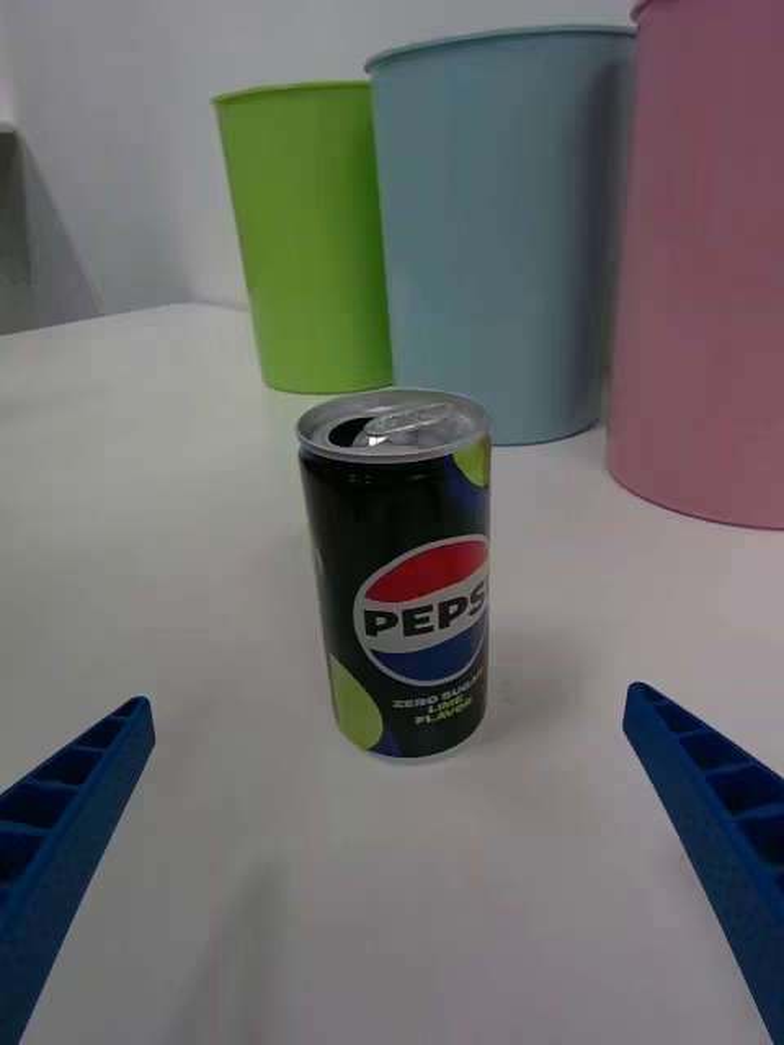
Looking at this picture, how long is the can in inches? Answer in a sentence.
Tip to tip, the can measures about 4.4 inches.
